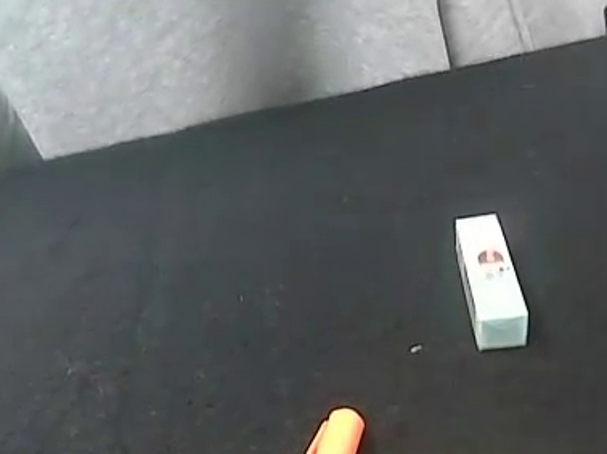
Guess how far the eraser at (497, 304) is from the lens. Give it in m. about 0.255 m
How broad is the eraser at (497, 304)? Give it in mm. about 18 mm
